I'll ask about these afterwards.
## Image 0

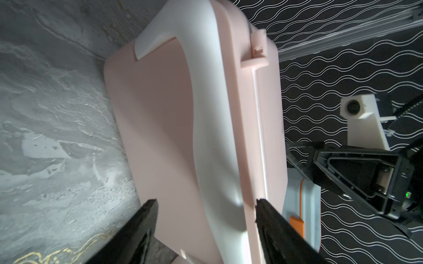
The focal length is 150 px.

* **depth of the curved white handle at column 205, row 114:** 8.5 centimeters
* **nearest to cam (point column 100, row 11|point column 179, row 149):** point column 179, row 149
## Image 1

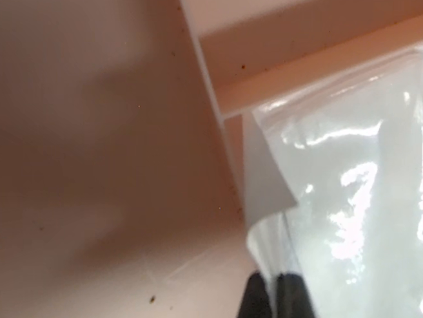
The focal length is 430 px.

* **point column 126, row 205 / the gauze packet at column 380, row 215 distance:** 7.0 centimeters
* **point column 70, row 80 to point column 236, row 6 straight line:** 4.1 centimeters
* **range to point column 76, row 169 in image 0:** 15.6 centimeters
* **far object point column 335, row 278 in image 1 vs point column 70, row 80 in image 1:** point column 335, row 278 in image 1
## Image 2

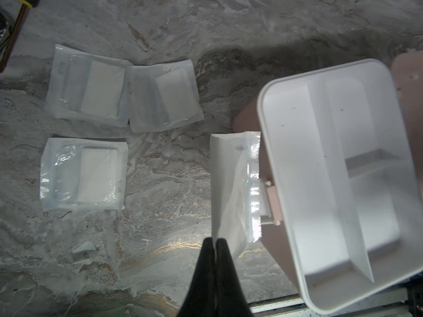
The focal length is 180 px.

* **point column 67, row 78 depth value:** 25.8 centimeters
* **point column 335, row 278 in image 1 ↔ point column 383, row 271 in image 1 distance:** 1.6 centimeters
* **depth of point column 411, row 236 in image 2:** 20.1 centimeters
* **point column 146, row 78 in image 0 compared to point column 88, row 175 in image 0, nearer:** point column 146, row 78 in image 0
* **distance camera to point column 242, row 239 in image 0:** 9.6 centimeters
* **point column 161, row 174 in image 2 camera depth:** 28.4 centimeters
